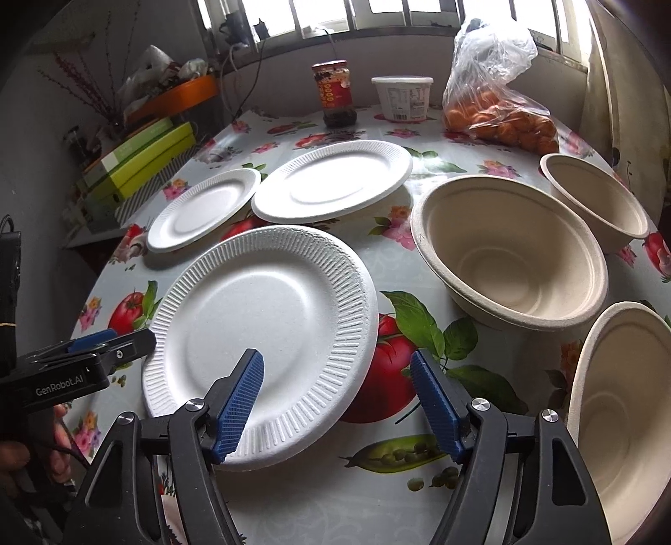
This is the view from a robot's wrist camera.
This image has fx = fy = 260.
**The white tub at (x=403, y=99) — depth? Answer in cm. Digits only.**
36.1

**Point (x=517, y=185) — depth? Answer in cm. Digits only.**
15.0

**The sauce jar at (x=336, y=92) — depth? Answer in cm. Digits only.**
37.2

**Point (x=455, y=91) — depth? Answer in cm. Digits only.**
29.5

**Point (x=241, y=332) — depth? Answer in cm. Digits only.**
16.1

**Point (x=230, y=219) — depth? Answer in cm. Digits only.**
26.8

